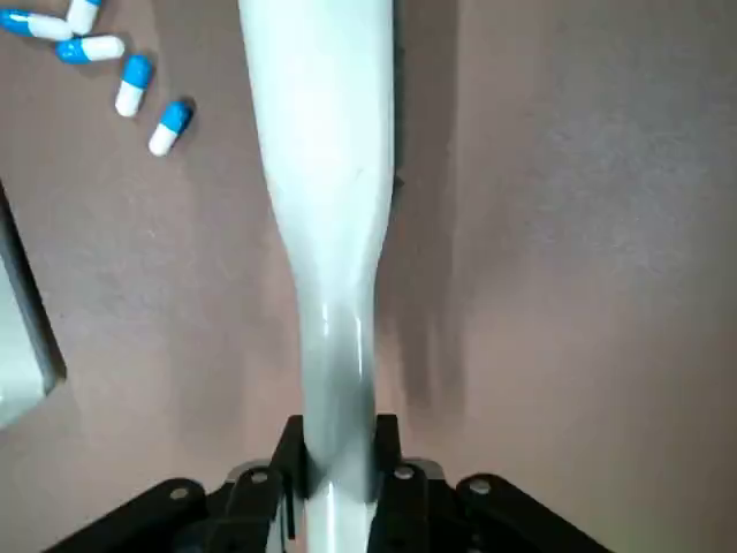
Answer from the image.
The vector from the capsule shells at (134,85) to point (304,172) has a length of 0.088 meters.
The distance from point (639,349) to point (111,351) is 0.247 meters.
In camera coordinates, point (661,233) has a depth of 0.192 meters.
